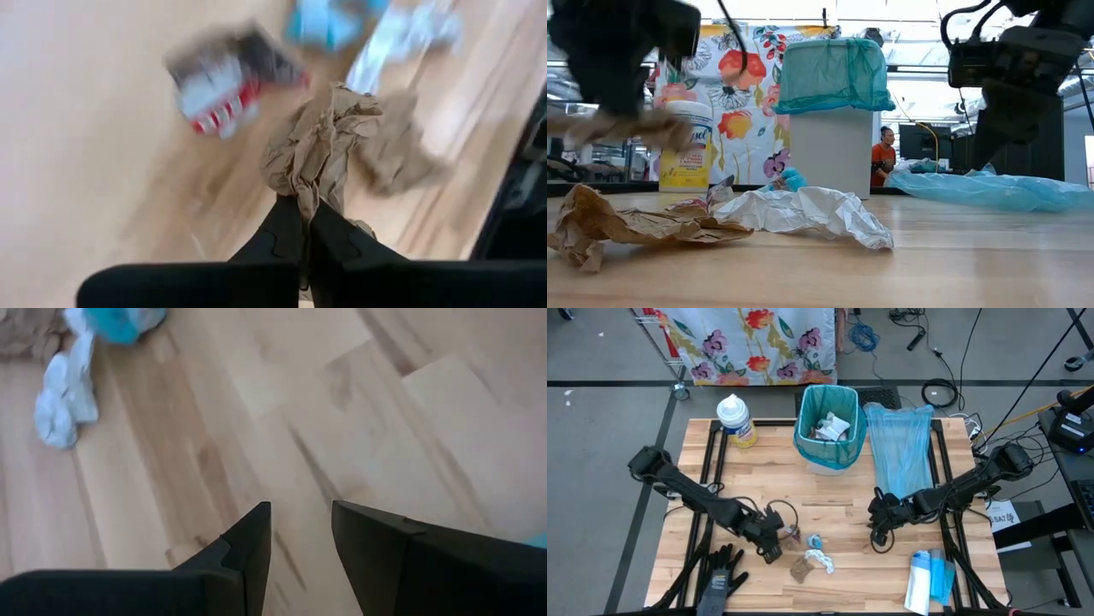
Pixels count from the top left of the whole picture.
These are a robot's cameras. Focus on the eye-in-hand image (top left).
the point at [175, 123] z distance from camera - 16.1 centimetres
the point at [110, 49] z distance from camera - 14.8 centimetres
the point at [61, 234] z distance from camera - 14.4 centimetres
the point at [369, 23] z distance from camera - 19.4 centimetres
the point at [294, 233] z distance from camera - 7.0 centimetres
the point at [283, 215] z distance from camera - 8.2 centimetres
